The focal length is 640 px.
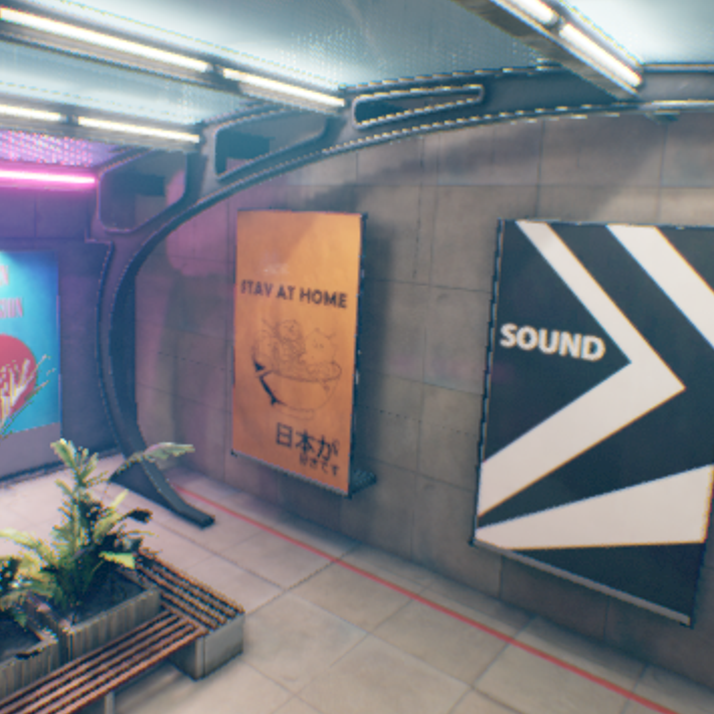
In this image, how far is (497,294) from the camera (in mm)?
8264

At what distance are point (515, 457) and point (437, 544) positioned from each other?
2676mm

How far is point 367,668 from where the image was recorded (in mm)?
8190

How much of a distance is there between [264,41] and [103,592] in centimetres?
913

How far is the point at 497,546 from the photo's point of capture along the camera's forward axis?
8.80m

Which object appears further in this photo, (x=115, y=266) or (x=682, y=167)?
(x=115, y=266)

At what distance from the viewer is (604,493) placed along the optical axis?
7.87m

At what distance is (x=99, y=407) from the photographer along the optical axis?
13970 millimetres

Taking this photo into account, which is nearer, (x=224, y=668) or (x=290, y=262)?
(x=224, y=668)

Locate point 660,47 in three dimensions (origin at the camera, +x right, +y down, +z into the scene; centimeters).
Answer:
(354, -365, 754)

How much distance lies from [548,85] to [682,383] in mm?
3524

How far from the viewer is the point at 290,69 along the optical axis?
10762 millimetres

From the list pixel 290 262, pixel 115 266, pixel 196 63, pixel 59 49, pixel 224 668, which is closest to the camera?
pixel 59 49

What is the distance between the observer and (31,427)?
41.4 feet

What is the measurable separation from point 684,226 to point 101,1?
73.0ft

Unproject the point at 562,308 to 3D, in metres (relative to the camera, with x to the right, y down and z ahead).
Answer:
(2.43, -0.60, 7.82)

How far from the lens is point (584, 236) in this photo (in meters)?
7.53

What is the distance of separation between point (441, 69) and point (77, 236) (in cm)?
800

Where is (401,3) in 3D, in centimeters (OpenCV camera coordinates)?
(64, -530, 937)

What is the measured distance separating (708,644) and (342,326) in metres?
6.19

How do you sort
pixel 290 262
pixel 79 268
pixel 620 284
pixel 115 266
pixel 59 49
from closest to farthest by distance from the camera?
pixel 59 49 → pixel 620 284 → pixel 290 262 → pixel 115 266 → pixel 79 268

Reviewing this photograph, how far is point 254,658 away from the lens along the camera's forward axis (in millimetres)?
8207

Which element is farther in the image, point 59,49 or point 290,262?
point 290,262
